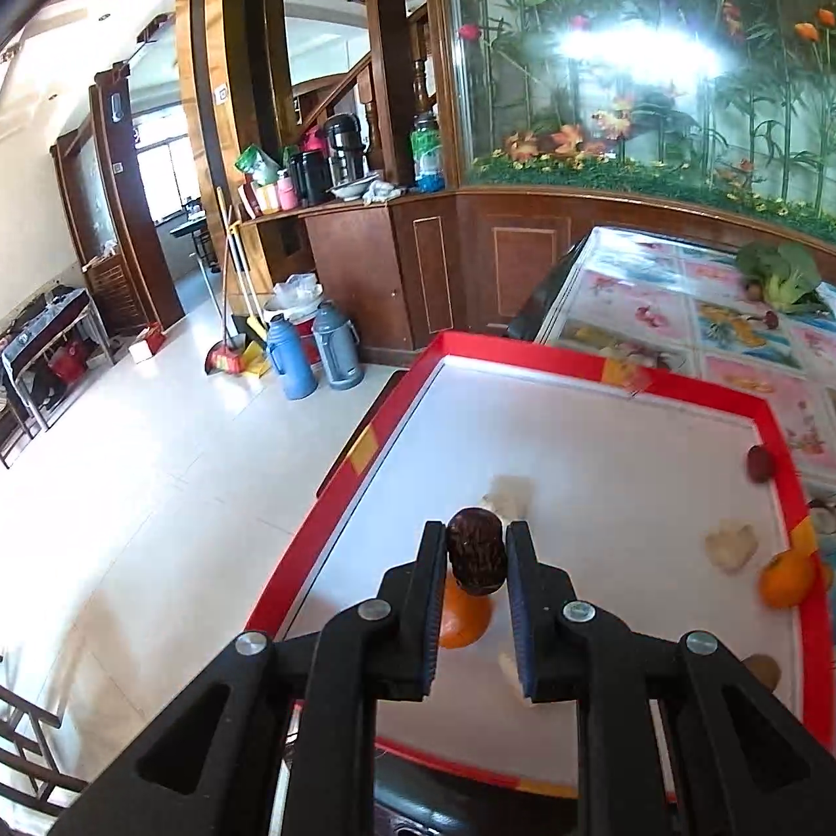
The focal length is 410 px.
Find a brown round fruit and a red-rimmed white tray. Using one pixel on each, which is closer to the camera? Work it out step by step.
Brown round fruit: pixel (475, 529), depth ~ 11.6 cm
Red-rimmed white tray: pixel (632, 458), depth ~ 23.8 cm
Comparison: 11.6 < 23.8
Closer to the camera: brown round fruit
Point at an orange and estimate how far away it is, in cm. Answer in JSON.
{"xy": [785, 582], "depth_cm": 14.4}
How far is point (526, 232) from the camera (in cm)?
129.8
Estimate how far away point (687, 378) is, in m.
0.261
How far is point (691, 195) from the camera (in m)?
1.039
